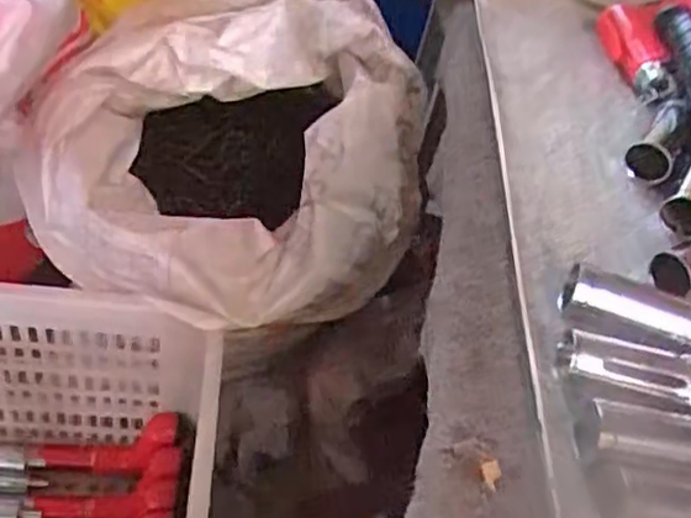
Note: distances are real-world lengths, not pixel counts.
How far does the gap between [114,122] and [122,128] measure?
1.6cm

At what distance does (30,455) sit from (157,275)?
1.198 ft

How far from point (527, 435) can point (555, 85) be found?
293mm

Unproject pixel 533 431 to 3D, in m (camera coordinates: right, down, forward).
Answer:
(0.088, 0.080, 0.382)

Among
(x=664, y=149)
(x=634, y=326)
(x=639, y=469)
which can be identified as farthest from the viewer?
(x=664, y=149)

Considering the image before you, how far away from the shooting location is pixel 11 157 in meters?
0.698

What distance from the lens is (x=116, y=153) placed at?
74.7 cm

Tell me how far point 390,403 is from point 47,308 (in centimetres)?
39.6

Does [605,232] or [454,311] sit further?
[605,232]

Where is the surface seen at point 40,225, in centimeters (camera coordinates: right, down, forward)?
(-29.4, -3.3, 75.2)

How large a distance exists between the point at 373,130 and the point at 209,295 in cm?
20.1

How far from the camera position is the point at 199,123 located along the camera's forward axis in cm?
91.1

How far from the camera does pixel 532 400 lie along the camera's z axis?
1.285 ft

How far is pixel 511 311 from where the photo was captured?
424 mm

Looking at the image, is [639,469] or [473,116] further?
[473,116]

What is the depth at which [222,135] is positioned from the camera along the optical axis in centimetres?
94.1

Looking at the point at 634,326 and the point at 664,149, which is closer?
the point at 634,326

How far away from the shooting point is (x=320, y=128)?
2.327 feet

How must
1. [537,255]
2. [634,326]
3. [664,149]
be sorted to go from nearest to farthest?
[634,326] < [537,255] < [664,149]

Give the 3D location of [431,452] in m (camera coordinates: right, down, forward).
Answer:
(0.039, 0.088, 0.369)

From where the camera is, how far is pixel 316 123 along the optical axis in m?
0.713

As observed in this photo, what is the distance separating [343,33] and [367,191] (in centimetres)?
16.2

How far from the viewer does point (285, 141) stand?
37.84 inches
